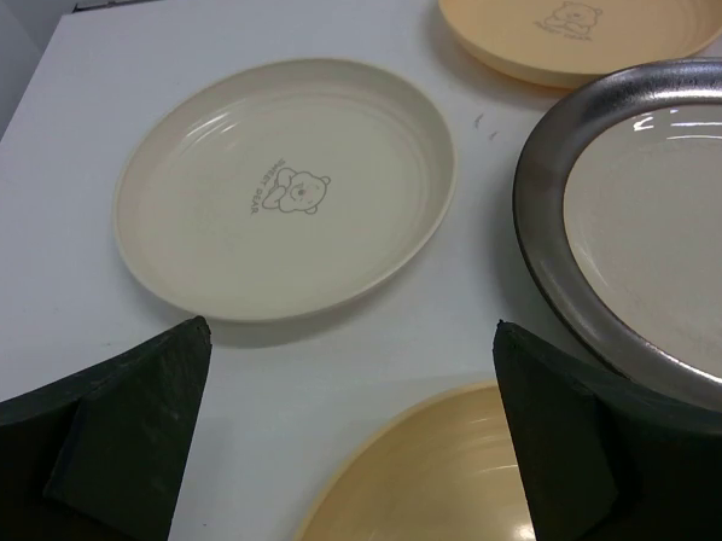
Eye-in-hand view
nearer to lens (the peach plate at (588, 23) / the dark-rimmed plate at (661, 216)): the dark-rimmed plate
depth to the cream plate at (284, 186): 291 millimetres
distance the dark-rimmed plate at (661, 216) to the peach plate at (588, 23): 178 millimetres
depth to pixel (88, 402): 87 millimetres
camera depth of pixel (163, 345): 121 millimetres
